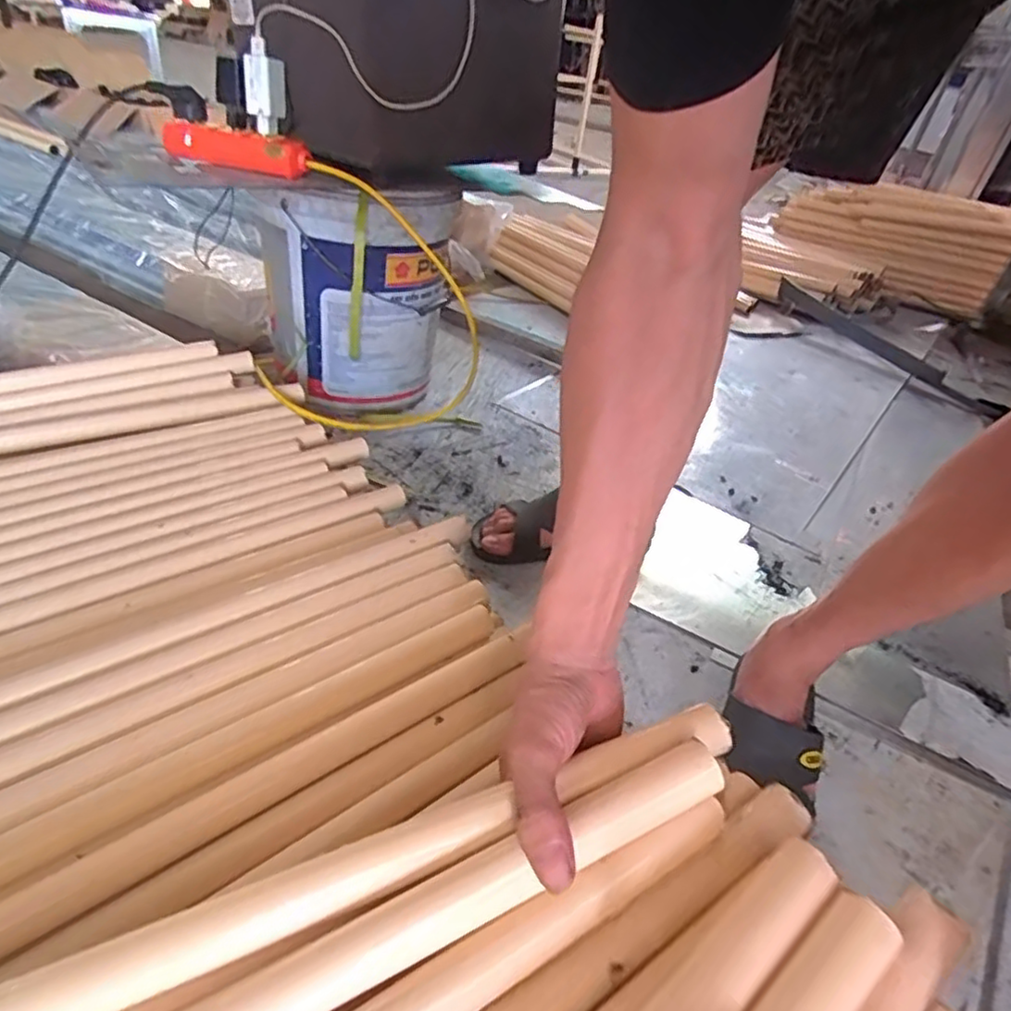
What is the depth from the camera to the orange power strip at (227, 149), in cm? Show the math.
Opposite edges: (162, 133), (310, 159)
Physical span across the line of sight: about 17.3 cm
Span in pixels = sqrt((310 - 162)^2 + (159 - 133)^2) = 150 px
Focal length: about 650 px
Distance from the camera = focal length * physical span / span in pixels = 650 * 17.3 / 150 = 75.0 cm
